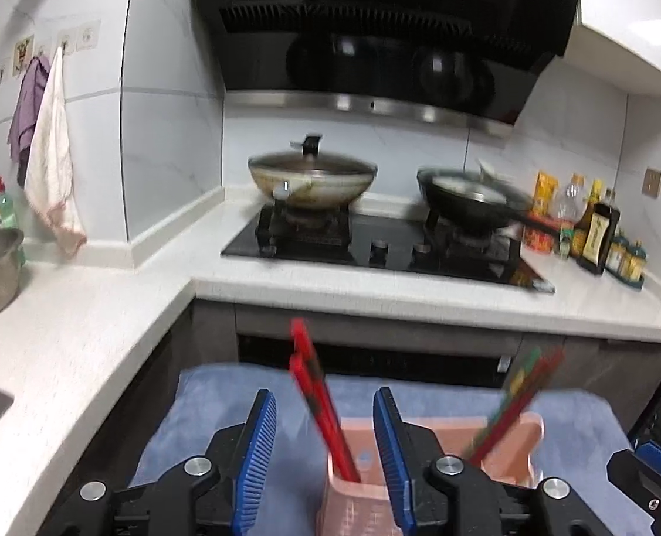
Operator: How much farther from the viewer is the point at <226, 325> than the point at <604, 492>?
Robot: 390 mm more distance.
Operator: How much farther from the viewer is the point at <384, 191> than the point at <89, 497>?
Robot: 1101 mm more distance.
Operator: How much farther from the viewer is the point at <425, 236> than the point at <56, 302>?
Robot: 470 mm more distance.
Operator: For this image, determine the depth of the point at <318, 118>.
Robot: About 1073 mm from the camera.
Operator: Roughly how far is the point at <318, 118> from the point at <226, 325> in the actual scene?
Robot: The distance is about 722 mm.
